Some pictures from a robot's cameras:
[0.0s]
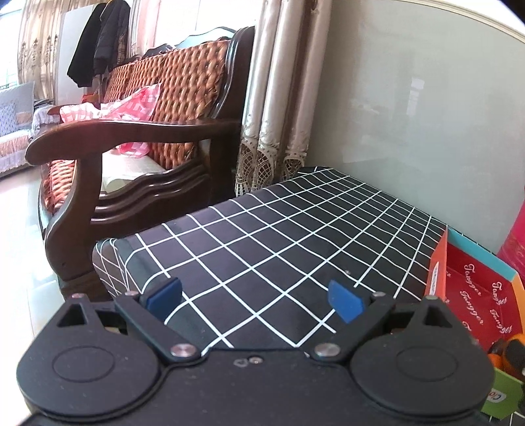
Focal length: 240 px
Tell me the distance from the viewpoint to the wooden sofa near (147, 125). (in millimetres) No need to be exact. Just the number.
462
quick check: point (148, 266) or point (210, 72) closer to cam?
point (148, 266)
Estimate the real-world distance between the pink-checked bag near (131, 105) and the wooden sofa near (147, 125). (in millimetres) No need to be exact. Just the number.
574
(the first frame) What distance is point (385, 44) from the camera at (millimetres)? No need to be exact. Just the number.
411
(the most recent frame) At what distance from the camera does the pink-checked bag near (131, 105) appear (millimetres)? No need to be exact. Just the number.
857
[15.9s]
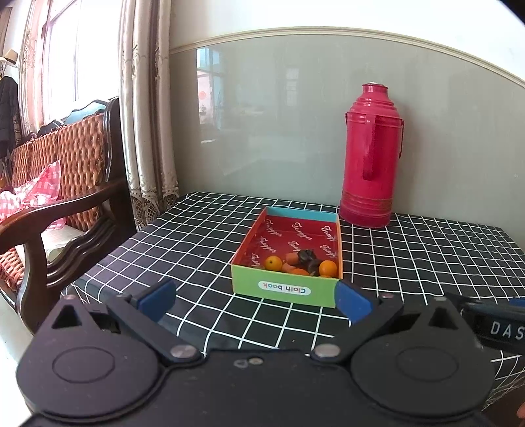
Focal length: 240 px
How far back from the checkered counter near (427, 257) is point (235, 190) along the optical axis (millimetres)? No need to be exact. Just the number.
377
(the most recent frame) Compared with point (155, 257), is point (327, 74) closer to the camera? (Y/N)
N
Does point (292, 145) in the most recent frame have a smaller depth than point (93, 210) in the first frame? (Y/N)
N
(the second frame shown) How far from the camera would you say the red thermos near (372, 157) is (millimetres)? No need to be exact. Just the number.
482
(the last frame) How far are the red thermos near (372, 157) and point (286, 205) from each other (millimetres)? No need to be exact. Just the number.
291
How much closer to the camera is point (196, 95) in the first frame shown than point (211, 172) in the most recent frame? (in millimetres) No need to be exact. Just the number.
142
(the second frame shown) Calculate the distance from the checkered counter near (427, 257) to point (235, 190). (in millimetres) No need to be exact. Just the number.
610
